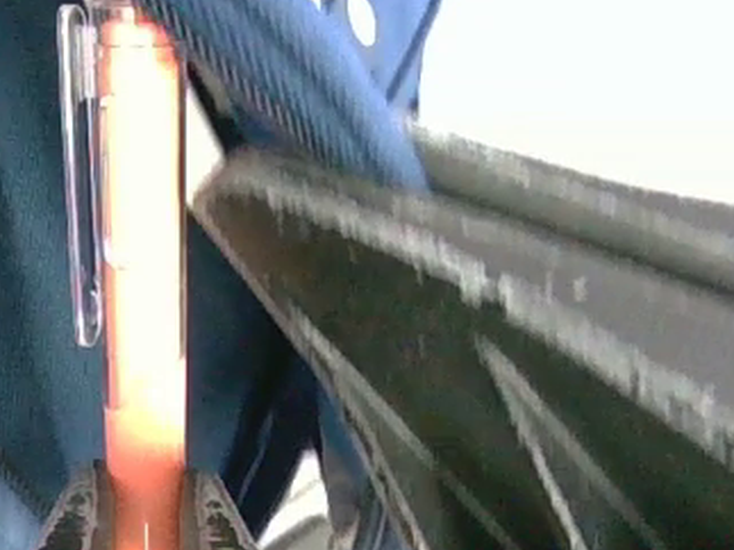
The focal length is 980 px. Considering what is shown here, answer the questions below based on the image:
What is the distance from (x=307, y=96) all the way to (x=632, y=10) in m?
0.517

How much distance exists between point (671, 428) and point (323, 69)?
5.0 centimetres

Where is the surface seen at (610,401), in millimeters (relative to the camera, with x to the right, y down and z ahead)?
(23, 12, 101)

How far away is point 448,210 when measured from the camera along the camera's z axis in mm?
110

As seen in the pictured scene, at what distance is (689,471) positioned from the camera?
3.94 inches

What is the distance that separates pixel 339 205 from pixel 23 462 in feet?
0.319

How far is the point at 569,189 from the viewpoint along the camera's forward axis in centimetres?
10.9

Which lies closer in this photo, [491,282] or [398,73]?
[491,282]

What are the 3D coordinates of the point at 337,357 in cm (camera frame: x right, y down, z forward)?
(-0.4, 1.0, 12.4)

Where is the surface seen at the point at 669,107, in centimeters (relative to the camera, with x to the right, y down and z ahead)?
(16.0, -8.9, 59.3)

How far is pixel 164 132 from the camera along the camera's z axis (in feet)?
0.384

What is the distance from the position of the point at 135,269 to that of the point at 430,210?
0.037 metres

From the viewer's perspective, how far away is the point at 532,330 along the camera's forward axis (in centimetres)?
10.1

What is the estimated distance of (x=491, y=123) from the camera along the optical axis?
0.638 meters

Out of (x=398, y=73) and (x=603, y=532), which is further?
(x=398, y=73)

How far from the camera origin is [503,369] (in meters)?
0.108

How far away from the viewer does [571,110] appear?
61.6cm

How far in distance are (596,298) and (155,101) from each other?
0.176 feet

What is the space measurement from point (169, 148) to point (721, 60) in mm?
510

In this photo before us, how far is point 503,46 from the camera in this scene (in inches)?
24.46
